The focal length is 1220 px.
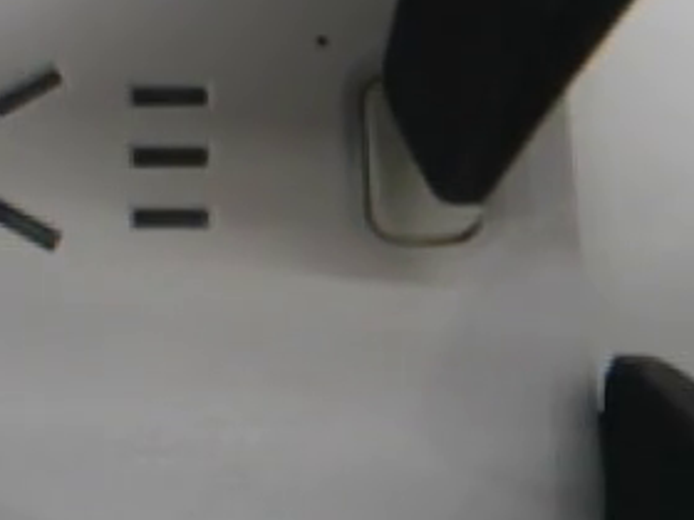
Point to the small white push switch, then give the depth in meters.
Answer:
(397, 226), 0.109 meters

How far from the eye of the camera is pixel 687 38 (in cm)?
15.8

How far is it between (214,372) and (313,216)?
0.053 feet

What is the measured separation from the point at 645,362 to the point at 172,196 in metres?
0.048

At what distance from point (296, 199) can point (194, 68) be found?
0.015m

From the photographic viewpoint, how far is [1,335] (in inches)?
4.01

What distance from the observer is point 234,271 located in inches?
4.17

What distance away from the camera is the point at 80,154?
10.6 cm

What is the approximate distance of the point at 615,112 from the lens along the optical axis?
155 mm

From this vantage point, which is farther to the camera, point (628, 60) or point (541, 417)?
point (628, 60)

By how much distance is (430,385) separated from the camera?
0.107 metres

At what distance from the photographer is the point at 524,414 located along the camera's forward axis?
10.9 centimetres

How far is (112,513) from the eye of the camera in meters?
0.101

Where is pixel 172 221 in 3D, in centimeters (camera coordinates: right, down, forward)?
(-1.5, -0.3, 10.6)

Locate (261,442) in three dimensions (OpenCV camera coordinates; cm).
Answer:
(-0.7, 1.5, 10.4)

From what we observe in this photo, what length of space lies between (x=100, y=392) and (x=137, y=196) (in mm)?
17

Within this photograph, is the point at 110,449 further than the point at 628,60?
No
